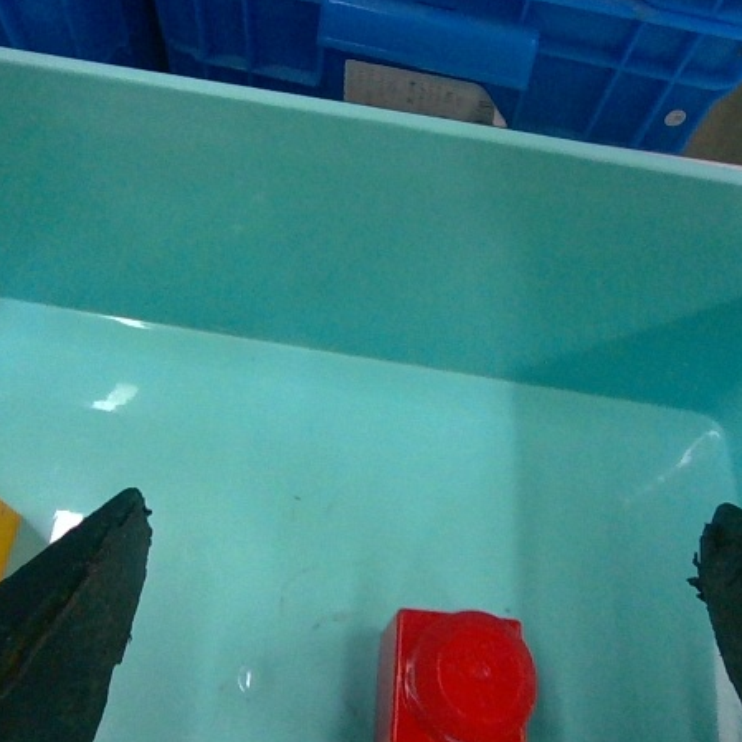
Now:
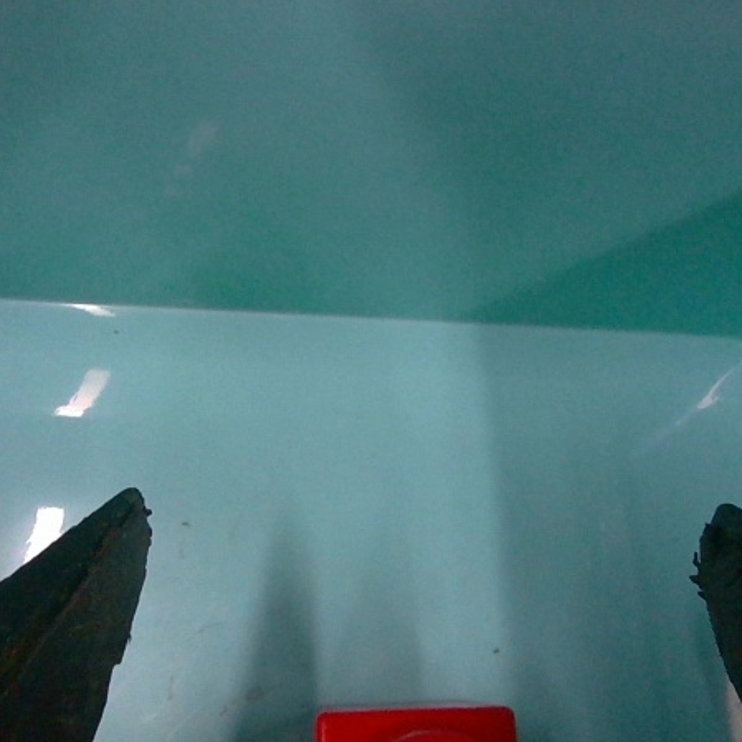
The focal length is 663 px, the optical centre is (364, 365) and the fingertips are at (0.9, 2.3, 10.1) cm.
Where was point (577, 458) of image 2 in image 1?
[580, 488]
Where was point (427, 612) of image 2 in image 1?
[462, 578]
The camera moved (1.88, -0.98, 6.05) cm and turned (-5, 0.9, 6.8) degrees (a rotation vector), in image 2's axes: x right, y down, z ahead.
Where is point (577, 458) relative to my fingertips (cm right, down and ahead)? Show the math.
In image 1: (580, 488)
Lens distortion: small
With the camera's turn undone = (580, 488) rotated by (5, -0.9, -6.8) degrees = (576, 403)
Disparity in y = 403 − 458 = -55 px
Pixels from centre = 403 − 365 = 38 px
Depth = (focal length × move down − pixels from centre × move ahead) / disparity = (663 × (-0.98) − 38 × 6.05) / (-55) = (-649.74 − 229.9) / (-55) = -879.64 / (-55) = 16.0 cm
Right of the camera = (x − centre x) × depth / focal length = (577 − 364) × 16.0 / 663 = 5.1 cm
Down from the camera = (y − centre y) × depth / focal length = (458 − 365) × 16.0 / 663 = 2.2 cm
From the fingertips = (right, down, depth) − fingertips = (5.1, 2.2, 16.0) − (0.9, 2.3, 10.1) = (4.2, -0.1, 5.9) cm
Between the fingers? no
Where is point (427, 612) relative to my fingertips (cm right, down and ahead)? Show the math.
In image 1: (462, 578)
Lens distortion: small
With the camera's turn undone = (462, 578) rotated by (5, -0.9, -6.8) degrees = (470, 503)
Disparity in y = 503 − 612 = -109 px
Pixels from centre = 503 − 365 = 138 px
Depth = (focal length × move down − pixels from centre × move ahead) / disparity = (663 × (-0.98) − 138 × 6.05) / (-109) = (-649.74 − 834.9) / (-109) = -1484.64 / (-109) = 13.6 cm
Right of the camera = (x − centre x) × depth / focal length = (427 − 364) × 13.6 / 663 = 1.3 cm
Down from the camera = (y − centre y) × depth / focal length = (612 − 365) × 13.6 / 663 = 5.1 cm
From the fingertips = (right, down, depth) − fingertips = (1.3, 5.1, 13.6) − (0.9, 2.3, 10.1) = (0.4, 2.8, 3.5) cm
Between the fingers? no
